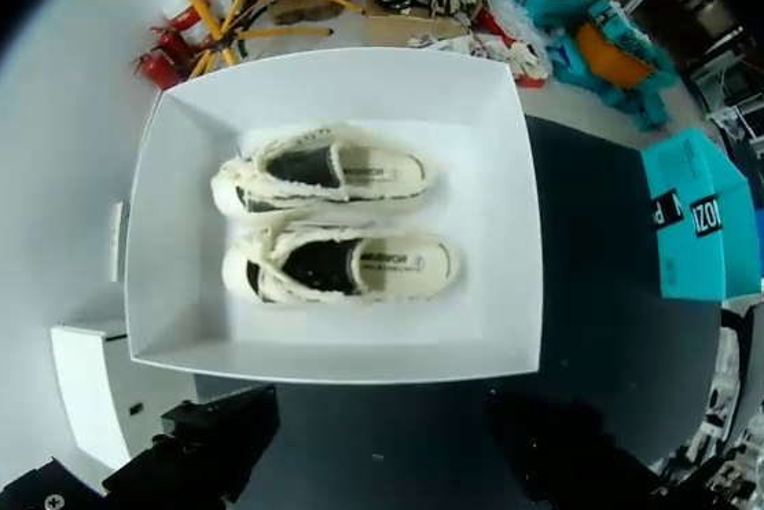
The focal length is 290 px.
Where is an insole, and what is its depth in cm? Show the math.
Location: (401, 267)
Edges: (406, 238), (406, 294)
Span in the image = 294 − 238 = 56 px
Physical span ≈ 6.1 cm
Depth = focal length × physical span / span in the image = 290 × 6.1 / 56 = 31.6 cm
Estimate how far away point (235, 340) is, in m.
0.35
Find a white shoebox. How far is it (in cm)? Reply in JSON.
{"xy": [450, 106], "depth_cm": 29.7}
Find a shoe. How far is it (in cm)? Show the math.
Location: (297, 264)
Edges: (340, 227), (340, 301)
Span in the image = 301 − 227 = 74 px
Physical span ≈ 7.3 cm
Depth = focal length × physical span / span in the image = 290 × 7.3 / 74 = 28.6 cm
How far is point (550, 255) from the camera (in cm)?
35.2
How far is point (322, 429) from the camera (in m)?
0.35
